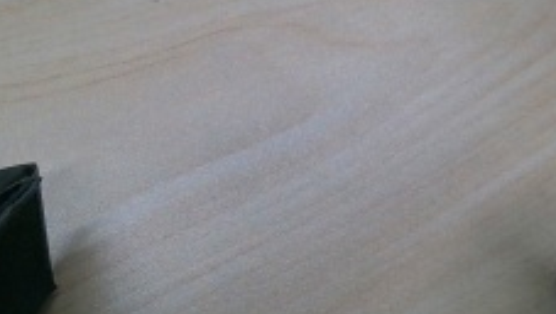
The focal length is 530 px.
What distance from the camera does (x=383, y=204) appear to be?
0.109 meters

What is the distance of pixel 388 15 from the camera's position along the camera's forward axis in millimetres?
131

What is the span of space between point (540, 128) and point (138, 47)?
0.093m

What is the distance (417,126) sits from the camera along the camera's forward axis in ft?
0.386

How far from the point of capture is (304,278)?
0.332 ft

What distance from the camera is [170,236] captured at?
103mm

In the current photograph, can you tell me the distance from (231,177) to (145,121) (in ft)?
0.076

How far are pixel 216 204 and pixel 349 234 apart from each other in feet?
0.088

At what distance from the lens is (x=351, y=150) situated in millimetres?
114

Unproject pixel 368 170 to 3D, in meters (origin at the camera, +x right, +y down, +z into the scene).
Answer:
(0.019, 0.003, 0.112)

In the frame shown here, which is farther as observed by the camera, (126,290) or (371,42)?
(371,42)

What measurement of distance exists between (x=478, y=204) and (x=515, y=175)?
0.011 meters

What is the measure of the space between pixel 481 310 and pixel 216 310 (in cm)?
4.9

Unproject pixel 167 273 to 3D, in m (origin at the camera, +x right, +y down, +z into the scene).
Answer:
(-0.021, 0.022, 0.100)

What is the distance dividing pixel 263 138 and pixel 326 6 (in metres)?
0.041

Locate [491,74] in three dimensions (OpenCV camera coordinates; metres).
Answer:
(0.049, -0.019, 0.125)

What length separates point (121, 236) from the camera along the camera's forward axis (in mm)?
102

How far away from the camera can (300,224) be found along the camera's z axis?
0.347ft

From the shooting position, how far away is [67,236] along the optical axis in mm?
102

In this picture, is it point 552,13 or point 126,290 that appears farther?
point 552,13
